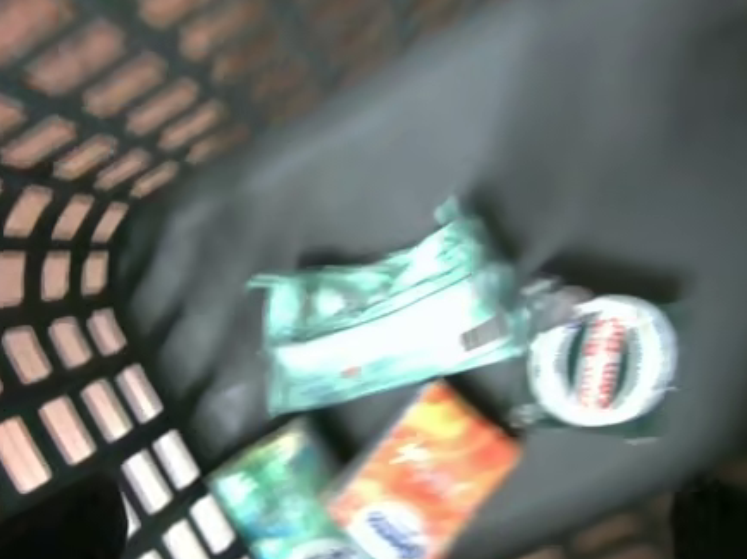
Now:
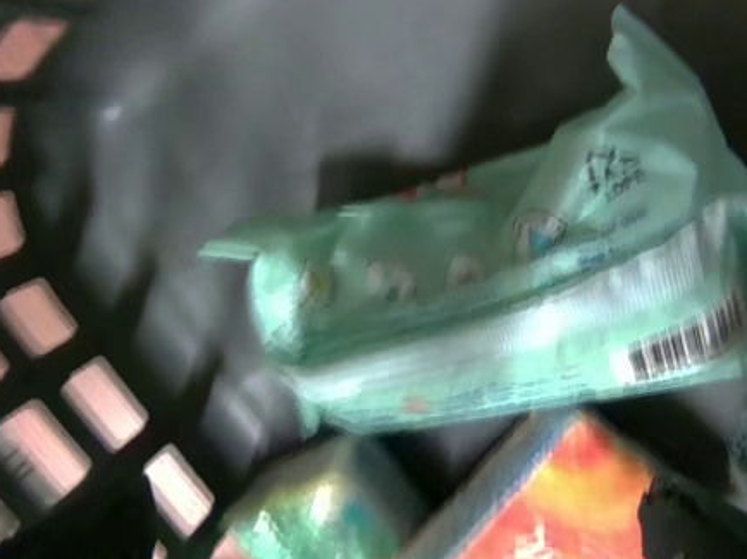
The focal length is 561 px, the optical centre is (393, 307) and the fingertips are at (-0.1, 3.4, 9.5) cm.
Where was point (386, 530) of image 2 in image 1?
[321, 472]
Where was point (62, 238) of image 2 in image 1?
[124, 288]
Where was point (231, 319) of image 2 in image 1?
[226, 348]
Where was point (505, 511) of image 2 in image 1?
[396, 430]
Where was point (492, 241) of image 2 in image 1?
[394, 284]
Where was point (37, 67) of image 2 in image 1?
[151, 193]
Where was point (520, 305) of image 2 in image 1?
[407, 309]
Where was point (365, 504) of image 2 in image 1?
[312, 451]
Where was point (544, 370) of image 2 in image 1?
[418, 341]
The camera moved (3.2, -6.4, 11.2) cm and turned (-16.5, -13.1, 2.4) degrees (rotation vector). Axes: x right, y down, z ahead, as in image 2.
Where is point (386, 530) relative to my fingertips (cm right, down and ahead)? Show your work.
Same point in image 1: (321, 472)
Lens distortion: small
Without the rotation = (321, 472) rotated by (16.5, 13.1, -2.4) degrees = (454, 305)
Shift in y = 305 - 530 = -225 px
Pixels from centre = 305 - 307 = -2 px
Depth = (focal length × move down - pixels from centre × move ahead) / shift = (561 × (-6.4) - (-2) × 11.2) / (-225) = (-3590.4 - (-22.4)) / (-225) = -3568 / (-225) = 15.9 cm
Right of the camera = (x - centre x) × depth / focal length = (386 - 393) × 15.9 / 561 = -0.2 cm
Down from the camera = (y - centre y) × depth / focal length = (530 - 307) × 15.9 / 561 = 6.3 cm
Offset = (right, down, depth) - fingertips = (-0.2, 6.3, 15.9) - (-0.1, 3.4, 9.5) = (-0.1, 2.9, 6.4) cm
Would the fingertips close on that exact spot? no
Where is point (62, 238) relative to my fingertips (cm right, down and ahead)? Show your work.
Same point in image 1: (124, 288)
Lens distortion: small
Without the rotation = (124, 288) rotated by (16.5, 13.1, -2.4) degrees = (256, 136)
Shift in x = 256 - 62 = 194 px
Pixels from centre = 256 - 393 = -137 px
Depth = (focal length × move right - pixels from centre × move ahead) / shift = (561 × 3.2 - (-137) × 11.2) / 194 = (1795.2 - (-1534.4)) / 194 = 3329.6 / 194 = 17.2 cm
Right of the camera = (x - centre x) × depth / focal length = (62 - 393) × 17.2 / 561 = -10.1 cm
Down from the camera = (y - centre y) × depth / focal length = (238 - 307) × 17.2 / 561 = -2.1 cm
Offset = (right, down, depth) - fingertips = (-10.1, -2.1, 17.2) - (-0.1, 3.4, 9.5) = (-10.0, -5.5, 7.7) cm
Would the fingertips close on that exact spot? no
